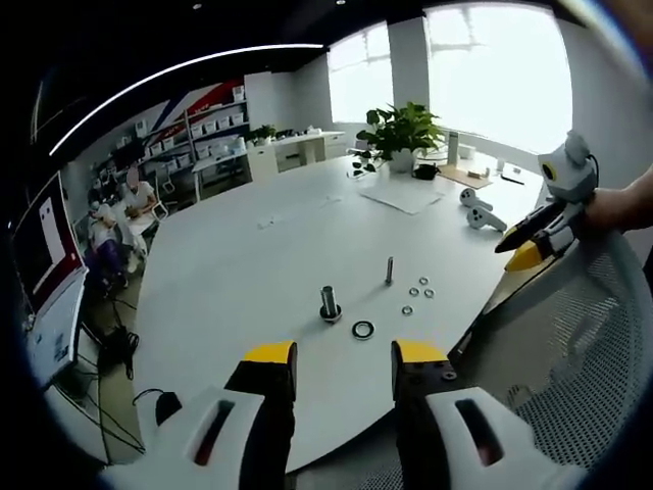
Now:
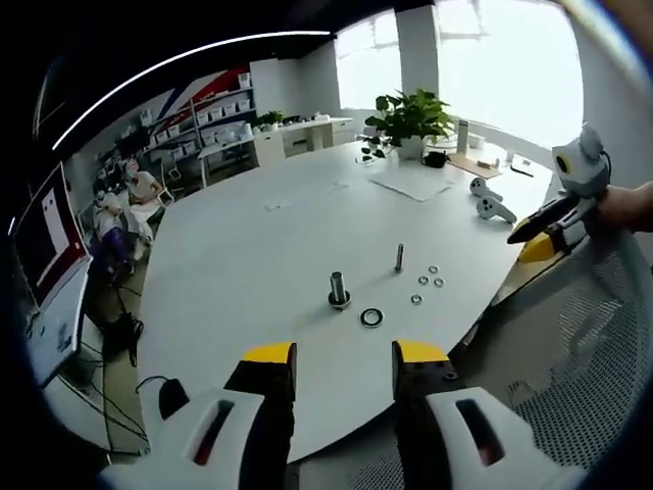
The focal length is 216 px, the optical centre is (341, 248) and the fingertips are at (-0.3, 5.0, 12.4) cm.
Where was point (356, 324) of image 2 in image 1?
[348, 336]
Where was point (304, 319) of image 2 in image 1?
[298, 332]
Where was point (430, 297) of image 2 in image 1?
[420, 308]
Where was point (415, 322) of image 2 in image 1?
[406, 332]
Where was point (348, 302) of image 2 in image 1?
[339, 316]
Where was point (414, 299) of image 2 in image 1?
[405, 311]
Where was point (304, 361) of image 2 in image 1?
[302, 371]
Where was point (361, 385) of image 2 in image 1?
[356, 395]
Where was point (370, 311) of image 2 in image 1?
[362, 323]
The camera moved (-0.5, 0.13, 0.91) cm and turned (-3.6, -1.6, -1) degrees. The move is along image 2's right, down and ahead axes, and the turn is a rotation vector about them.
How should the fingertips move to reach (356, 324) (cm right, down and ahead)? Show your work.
In image 1: (348, 336)
Lens distortion: small
Without the rotation = (348, 336) rotated by (3.6, 1.6, 1) degrees = (352, 321)
Shift in x = 352 − 356 = -4 px, too small to triangulate
Estimated depth ≈ 32.0 cm
Right of the camera ≈ 2.3 cm
Down from the camera ≈ 11.8 cm
From the fingertips = (right, down, depth) − fingertips = (2.3, 11.8, 32.0) − (-0.3, 5.0, 12.4) = (2.6, 6.8, 19.6) cm
Between the fingers? no
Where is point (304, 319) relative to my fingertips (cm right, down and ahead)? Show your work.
In image 1: (298, 332)
Lens distortion: small
Without the rotation = (298, 332) rotated by (3.6, 1.6, 1) degrees = (304, 316)
Shift in y = 316 − 319 = -3 px, too small to triangulate
Estimated depth ≈ 33.3 cm
Right of the camera ≈ -6.1 cm
Down from the camera ≈ 11.5 cm
From the fingertips = (right, down, depth) − fingertips = (-6.1, 11.5, 33.3) − (-0.3, 5.0, 12.4) = (-5.8, 6.5, 20.9) cm
Between the fingers? no
